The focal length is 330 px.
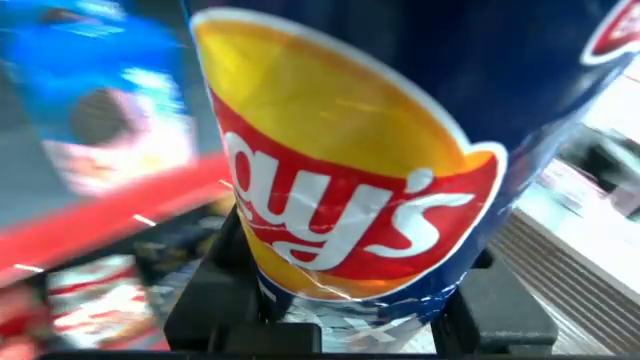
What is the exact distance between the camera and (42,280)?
1.004ft

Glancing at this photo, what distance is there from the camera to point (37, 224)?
0.274 m

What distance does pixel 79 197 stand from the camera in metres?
0.289

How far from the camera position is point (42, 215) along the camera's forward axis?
0.275 m

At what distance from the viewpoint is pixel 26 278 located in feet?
0.955
